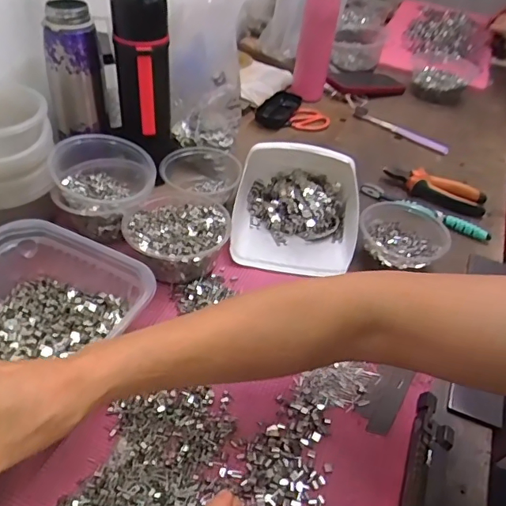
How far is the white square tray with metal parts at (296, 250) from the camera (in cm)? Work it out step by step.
Edge pixels: (292, 142), (292, 274)
Actual span ≈ 16.6 cm
Apparent span = 274 − 142 = 132 px
Focal length ≈ 490 px
Depth = focal length × actual span / apparent span = 490 × 16.6 / 132 = 61.6 cm
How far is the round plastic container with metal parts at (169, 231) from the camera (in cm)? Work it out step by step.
Edge pixels: (121, 230), (230, 230)
Actual span ≈ 12.5 cm
Apparent span = 230 − 121 = 109 px
Depth = focal length × actual span / apparent span = 490 × 12.5 / 109 = 56.2 cm
